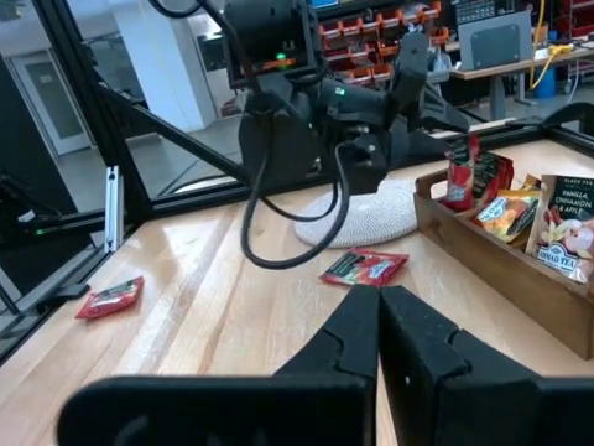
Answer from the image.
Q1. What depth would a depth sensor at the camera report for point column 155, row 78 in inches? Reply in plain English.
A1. Approximately 176.3 inches.

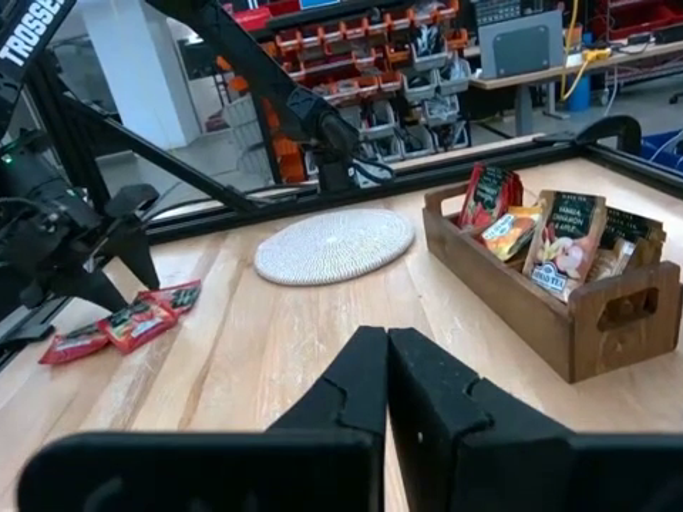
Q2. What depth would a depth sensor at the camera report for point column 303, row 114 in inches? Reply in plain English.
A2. Approximately 24.4 inches.

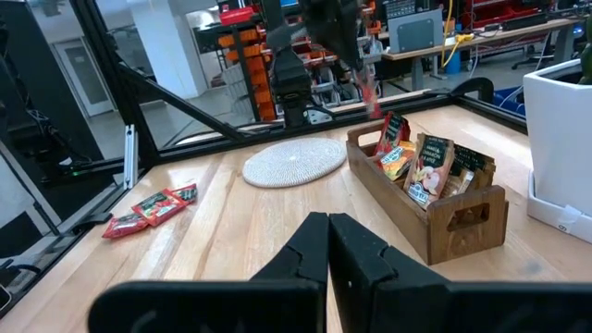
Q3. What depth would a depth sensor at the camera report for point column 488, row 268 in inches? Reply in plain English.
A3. Approximately 10.6 inches.

